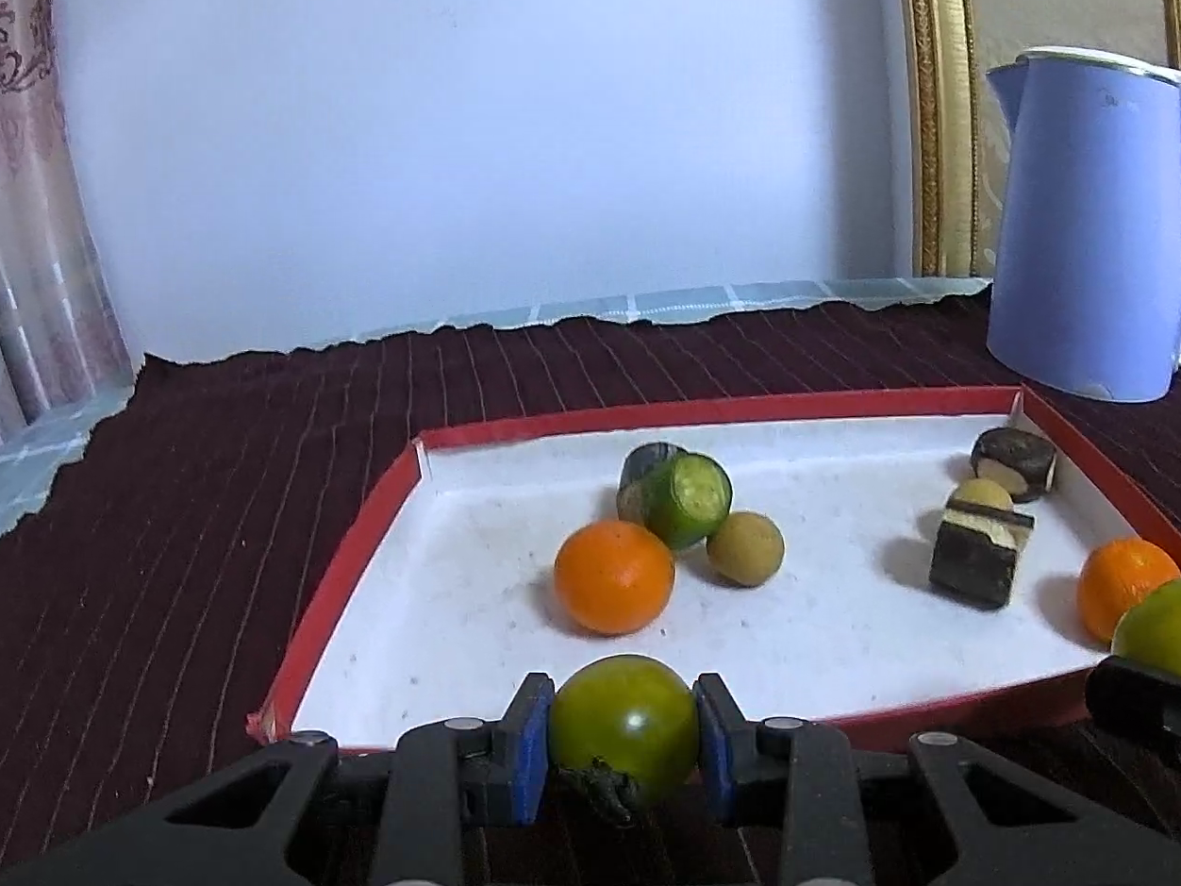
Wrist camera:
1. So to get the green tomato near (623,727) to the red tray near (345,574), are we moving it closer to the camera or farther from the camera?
Farther
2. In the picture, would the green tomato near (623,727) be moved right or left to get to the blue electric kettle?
Right
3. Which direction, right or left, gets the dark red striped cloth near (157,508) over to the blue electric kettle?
Right
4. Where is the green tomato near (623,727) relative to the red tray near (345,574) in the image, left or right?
Right
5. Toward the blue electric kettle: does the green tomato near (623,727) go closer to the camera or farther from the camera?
Farther
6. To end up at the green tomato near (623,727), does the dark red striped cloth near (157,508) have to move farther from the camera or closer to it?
Closer
